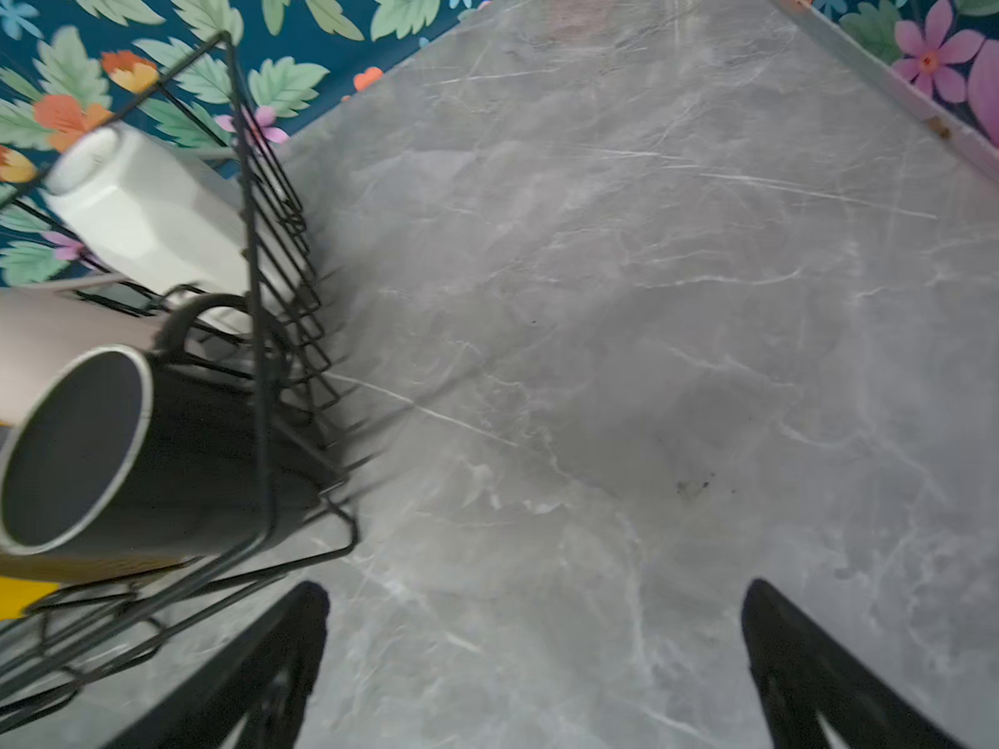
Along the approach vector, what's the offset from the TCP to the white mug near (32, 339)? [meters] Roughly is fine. 0.15 meters
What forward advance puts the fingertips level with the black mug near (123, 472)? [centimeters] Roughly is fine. 6 centimeters
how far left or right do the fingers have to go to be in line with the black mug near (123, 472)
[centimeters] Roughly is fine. 15 centimeters left
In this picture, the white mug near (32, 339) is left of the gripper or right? left
